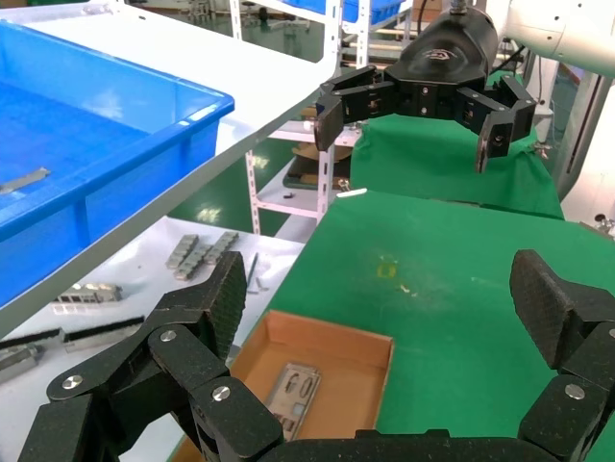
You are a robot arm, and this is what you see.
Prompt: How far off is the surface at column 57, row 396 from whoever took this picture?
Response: 9.5 cm

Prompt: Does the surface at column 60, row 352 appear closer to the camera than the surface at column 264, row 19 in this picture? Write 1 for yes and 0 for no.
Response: 1

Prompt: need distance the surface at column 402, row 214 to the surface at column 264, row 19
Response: 527.6 cm

